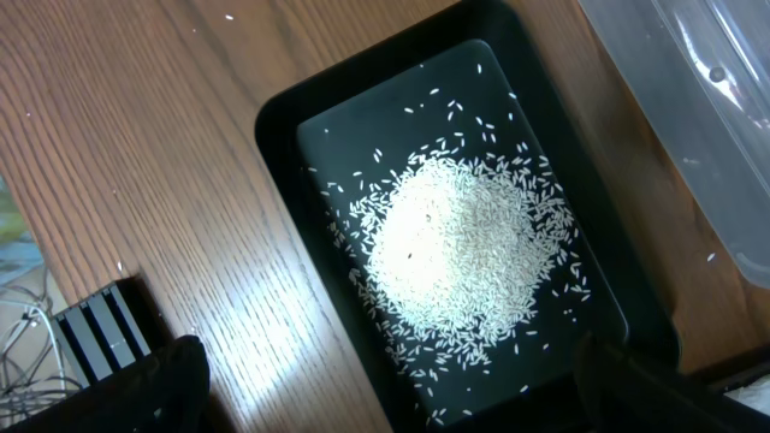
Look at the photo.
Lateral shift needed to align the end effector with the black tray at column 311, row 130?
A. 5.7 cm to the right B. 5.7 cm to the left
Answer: B
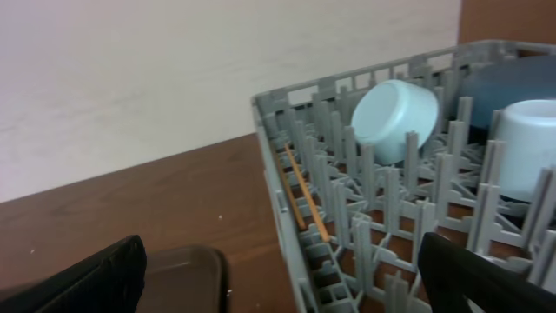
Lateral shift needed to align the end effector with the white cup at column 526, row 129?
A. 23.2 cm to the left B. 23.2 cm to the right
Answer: B
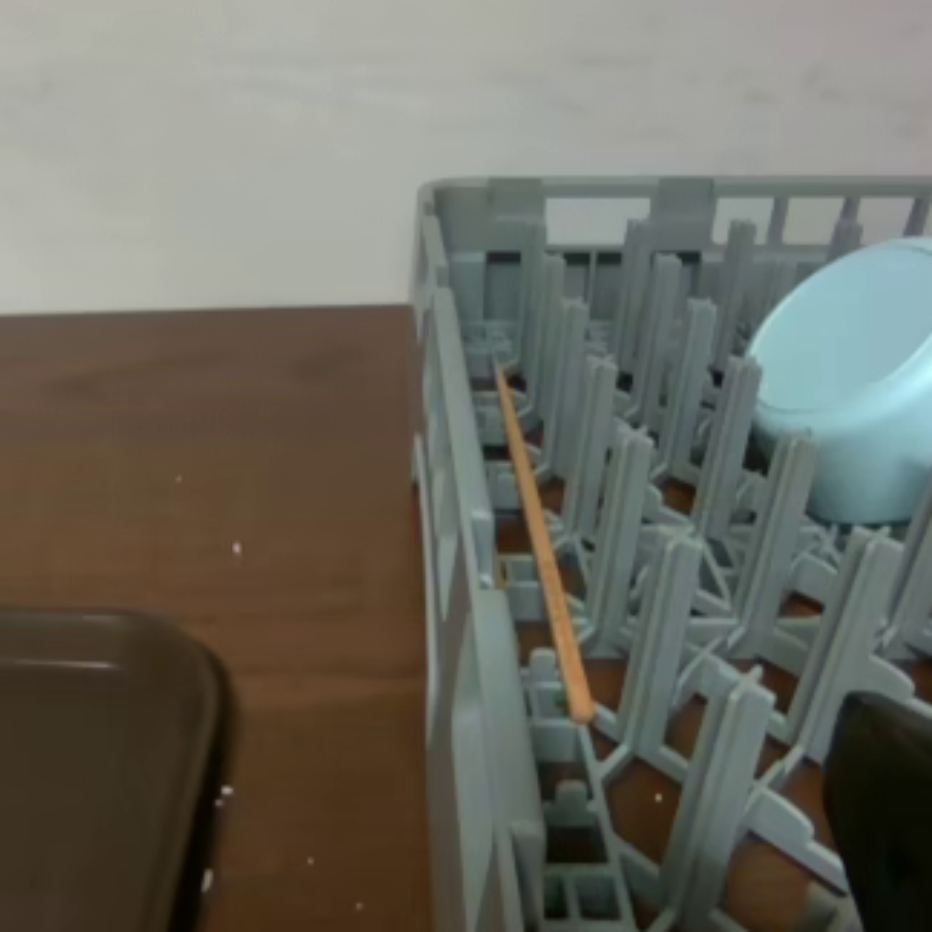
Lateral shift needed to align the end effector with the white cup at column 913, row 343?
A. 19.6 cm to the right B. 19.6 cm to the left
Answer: A
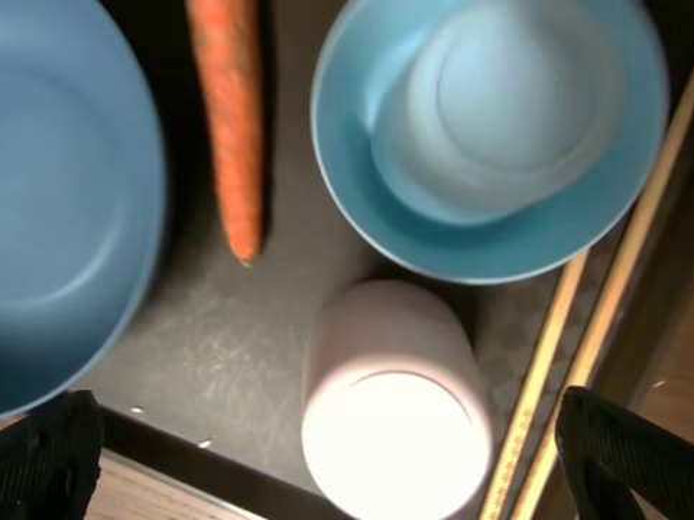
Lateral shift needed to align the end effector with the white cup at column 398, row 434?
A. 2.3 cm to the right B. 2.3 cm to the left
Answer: A
